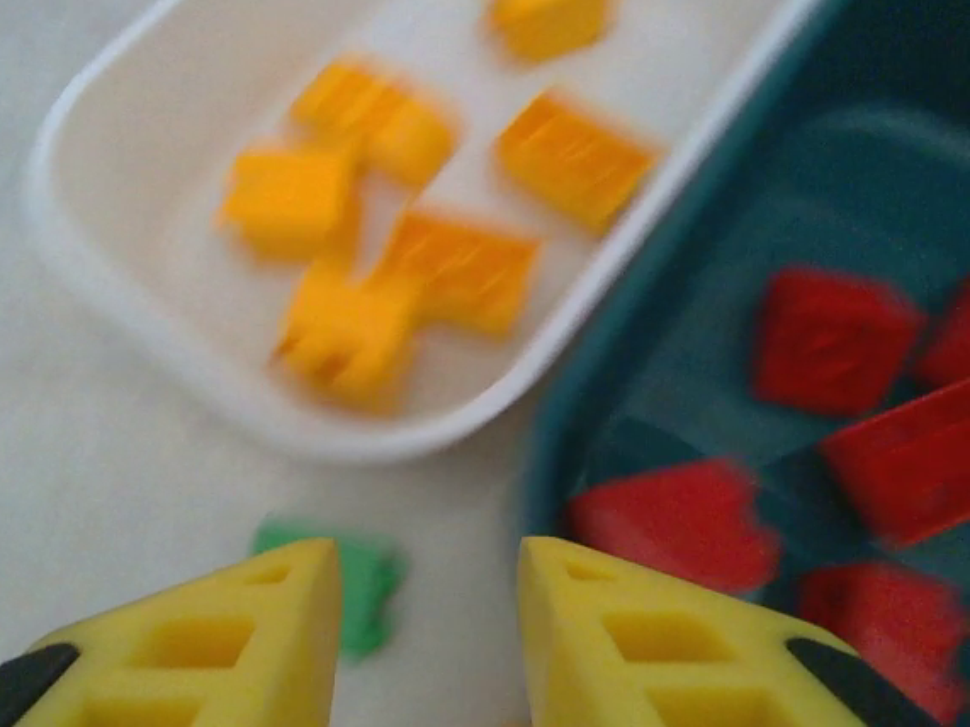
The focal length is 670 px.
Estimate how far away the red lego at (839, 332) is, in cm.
20.2
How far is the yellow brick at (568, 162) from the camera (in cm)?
23.9
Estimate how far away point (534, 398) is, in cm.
21.8
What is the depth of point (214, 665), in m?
0.072
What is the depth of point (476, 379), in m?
0.220
